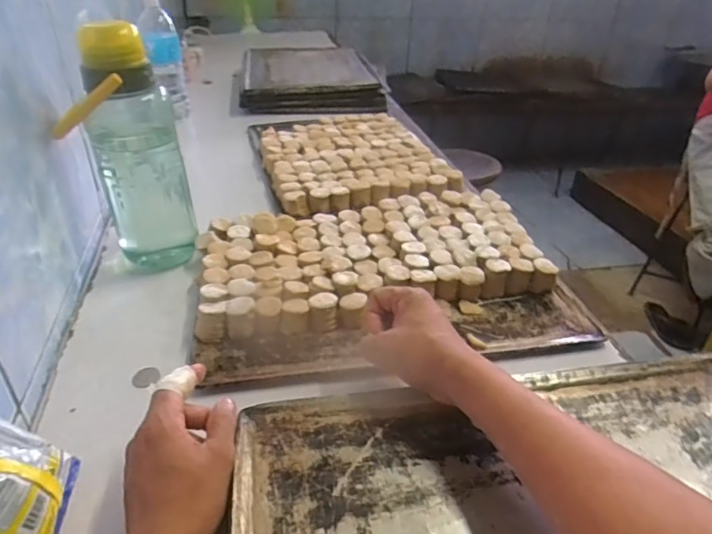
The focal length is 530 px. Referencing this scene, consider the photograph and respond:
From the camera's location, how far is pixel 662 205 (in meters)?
2.487

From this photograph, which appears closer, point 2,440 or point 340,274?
point 2,440

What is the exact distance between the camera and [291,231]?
75.6 centimetres

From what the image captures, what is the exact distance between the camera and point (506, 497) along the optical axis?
0.387 meters

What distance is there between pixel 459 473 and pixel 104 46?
1.864 ft

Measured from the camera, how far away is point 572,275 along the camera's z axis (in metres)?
2.322

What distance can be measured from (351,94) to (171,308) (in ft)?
2.785

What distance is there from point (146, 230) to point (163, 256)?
9.2 cm

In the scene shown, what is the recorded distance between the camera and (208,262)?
2.155ft

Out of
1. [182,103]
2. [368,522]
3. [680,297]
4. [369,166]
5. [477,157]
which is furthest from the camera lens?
[680,297]

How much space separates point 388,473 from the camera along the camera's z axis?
0.401 meters

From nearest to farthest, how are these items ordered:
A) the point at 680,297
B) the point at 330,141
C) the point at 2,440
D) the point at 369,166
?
the point at 2,440
the point at 369,166
the point at 330,141
the point at 680,297

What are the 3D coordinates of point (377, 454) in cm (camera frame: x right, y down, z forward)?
(1.7, 14.8, 41.5)

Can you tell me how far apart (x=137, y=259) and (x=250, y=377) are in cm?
30.7

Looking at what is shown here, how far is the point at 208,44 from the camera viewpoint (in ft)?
6.588

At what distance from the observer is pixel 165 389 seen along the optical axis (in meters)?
0.430

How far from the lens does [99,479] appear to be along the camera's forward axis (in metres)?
0.447

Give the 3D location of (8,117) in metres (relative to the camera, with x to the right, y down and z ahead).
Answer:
(-0.339, -0.146, 0.517)

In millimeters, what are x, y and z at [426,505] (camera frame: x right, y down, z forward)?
(51, 172, 378)

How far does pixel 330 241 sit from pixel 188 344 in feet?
0.768

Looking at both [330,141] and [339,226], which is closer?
[339,226]

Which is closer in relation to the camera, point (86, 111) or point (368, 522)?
point (368, 522)

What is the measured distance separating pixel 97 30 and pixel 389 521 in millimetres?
579
